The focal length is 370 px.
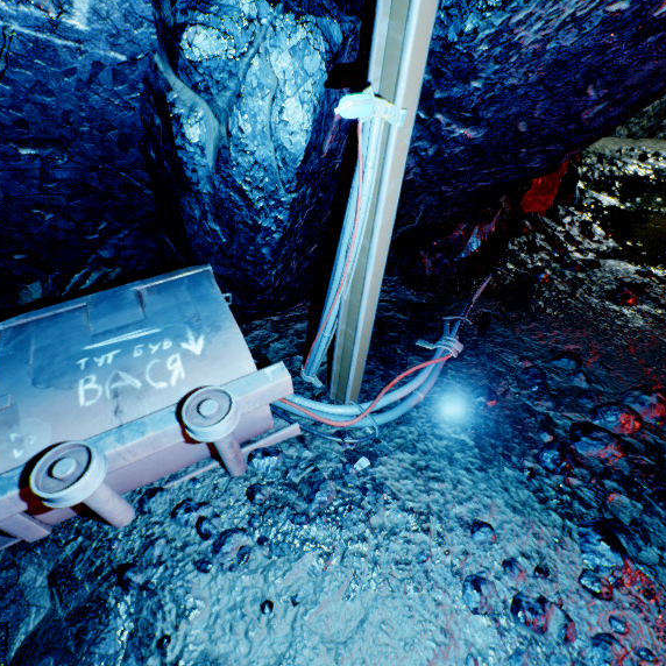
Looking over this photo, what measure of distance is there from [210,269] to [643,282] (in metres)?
5.13

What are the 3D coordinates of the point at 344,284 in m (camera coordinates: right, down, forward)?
(0.07, -0.29, 2.19)

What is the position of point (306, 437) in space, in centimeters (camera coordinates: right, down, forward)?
(-18, 72, 259)

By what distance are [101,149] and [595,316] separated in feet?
15.0

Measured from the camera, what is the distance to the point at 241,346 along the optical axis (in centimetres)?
224

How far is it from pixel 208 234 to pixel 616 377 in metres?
3.47

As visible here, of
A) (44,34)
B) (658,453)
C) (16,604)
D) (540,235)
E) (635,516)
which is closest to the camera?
(44,34)

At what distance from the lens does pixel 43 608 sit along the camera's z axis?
184cm

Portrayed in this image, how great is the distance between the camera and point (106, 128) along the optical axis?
2081 millimetres

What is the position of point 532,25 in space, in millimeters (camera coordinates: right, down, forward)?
(828, -1275, 1516)

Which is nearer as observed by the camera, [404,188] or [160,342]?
[160,342]

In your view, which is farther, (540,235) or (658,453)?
(540,235)

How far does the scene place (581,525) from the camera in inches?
83.1

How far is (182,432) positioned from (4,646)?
1.16 meters

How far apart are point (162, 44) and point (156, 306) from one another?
142cm

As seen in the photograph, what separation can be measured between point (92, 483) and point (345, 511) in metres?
1.28

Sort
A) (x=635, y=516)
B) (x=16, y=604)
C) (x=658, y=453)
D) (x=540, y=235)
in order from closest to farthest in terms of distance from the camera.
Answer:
(x=16, y=604)
(x=635, y=516)
(x=658, y=453)
(x=540, y=235)

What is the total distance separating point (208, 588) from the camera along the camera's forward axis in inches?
73.7

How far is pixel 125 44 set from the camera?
175 centimetres

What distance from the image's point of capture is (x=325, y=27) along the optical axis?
5.65ft

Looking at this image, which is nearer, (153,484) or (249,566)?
(249,566)

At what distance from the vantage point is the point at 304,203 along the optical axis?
242cm

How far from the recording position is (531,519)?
2.13 m
